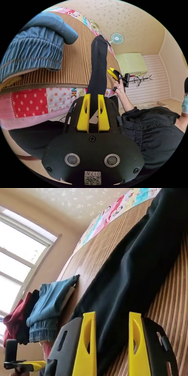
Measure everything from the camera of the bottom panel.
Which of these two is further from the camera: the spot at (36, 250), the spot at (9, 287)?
spot at (36, 250)
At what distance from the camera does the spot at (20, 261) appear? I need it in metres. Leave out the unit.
1.63
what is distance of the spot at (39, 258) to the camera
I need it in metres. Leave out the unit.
1.74
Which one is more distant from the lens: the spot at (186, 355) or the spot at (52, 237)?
spot at (52, 237)
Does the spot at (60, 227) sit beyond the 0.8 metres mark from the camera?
yep
